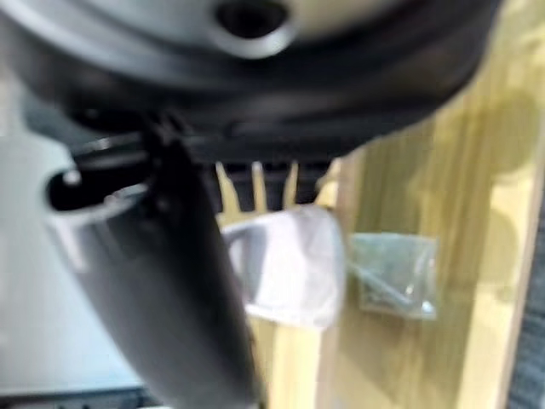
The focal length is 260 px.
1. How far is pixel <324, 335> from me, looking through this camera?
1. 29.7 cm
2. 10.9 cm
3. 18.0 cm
3. 18.0 cm
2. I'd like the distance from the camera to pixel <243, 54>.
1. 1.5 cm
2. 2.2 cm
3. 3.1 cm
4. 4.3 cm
4. 4.3 cm
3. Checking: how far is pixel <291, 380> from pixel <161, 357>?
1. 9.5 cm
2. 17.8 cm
2. 17.8 cm
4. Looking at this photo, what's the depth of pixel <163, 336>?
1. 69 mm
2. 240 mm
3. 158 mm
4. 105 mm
1. 69 mm
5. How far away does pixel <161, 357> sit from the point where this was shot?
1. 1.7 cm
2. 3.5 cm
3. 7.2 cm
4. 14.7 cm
3. 7.2 cm
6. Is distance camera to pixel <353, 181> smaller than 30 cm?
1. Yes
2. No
1. Yes
